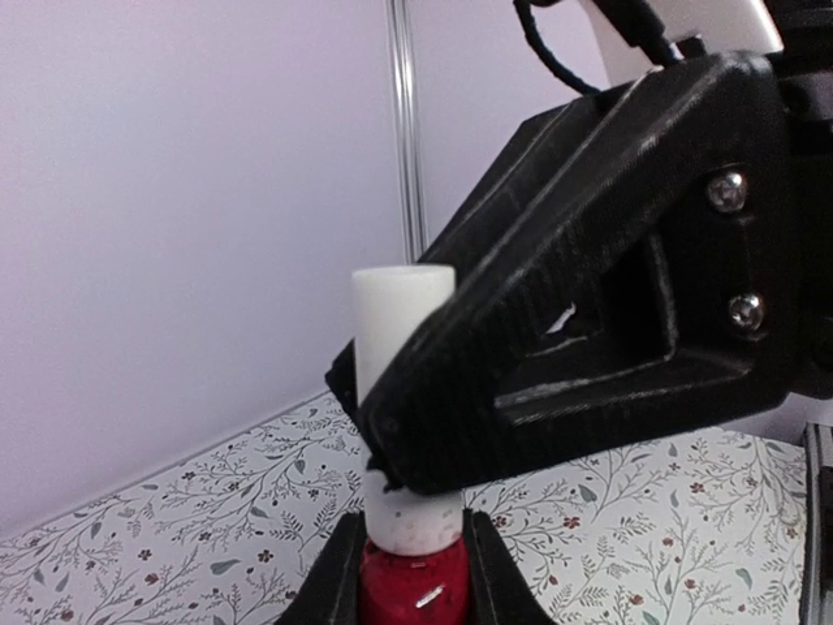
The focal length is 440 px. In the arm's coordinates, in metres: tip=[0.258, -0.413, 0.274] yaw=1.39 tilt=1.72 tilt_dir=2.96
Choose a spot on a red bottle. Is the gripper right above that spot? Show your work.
Red bottle: at (414, 589)
Going straight down, the gripper lands: below the image
Offset right in the image ≈ 0.001 m
Offset up in the image ≈ -0.027 m (measured in the arm's xy plane; from this camera angle, the point appears above the landing spot)
Image right, in the arm's axes = (cos(yaw), sin(yaw)) = (cos(1.39), sin(1.39)) = (0.180, 0.984)
Image up, in the arm's axes = (-sin(yaw), cos(yaw)) = (-0.984, 0.180)
Move = offset right × image right + offset up × image up = 0.001 × (0.180, 0.984) + (-0.027) × (-0.984, 0.180) = (0.027, -0.004) m
Goal = tip + move = (0.258, -0.413) + (0.027, -0.004) = (0.285, -0.417) m
Distance to move = √(0.027² + (-0.004)²) = 0.027 m
Lined up (within 0.02 m)? 0.027 ≥ 0.02, so no
